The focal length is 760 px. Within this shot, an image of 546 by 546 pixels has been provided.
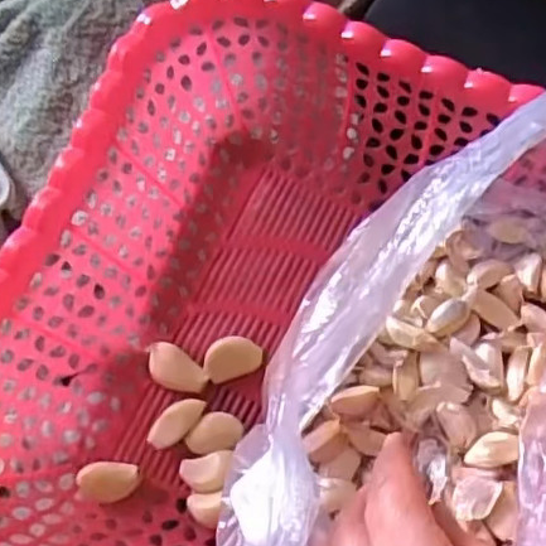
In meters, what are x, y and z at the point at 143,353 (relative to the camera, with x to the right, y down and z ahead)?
(-0.071, 0.045, 0.437)

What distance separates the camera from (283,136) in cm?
46.5

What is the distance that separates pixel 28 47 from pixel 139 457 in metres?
0.25

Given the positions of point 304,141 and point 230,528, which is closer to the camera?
point 230,528

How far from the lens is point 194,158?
1.481ft

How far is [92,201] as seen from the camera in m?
0.39

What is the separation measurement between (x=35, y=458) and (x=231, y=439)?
10.1 cm

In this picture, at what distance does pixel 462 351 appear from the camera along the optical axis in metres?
0.38

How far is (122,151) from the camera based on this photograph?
0.40 meters

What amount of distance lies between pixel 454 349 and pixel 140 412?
17.4cm

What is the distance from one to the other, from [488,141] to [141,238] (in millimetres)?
205

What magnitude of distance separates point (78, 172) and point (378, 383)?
0.598 ft

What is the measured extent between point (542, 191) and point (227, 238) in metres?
0.18

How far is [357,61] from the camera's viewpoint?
1.296 feet

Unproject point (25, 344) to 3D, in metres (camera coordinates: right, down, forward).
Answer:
(-0.118, 0.035, 0.386)

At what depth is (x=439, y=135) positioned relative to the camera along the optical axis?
0.41m

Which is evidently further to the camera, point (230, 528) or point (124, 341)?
point (124, 341)

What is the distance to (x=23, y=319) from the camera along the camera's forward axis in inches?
14.96

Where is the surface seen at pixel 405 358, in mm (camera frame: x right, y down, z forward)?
(69, 45, 388)

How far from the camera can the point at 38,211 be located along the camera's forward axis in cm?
37.1
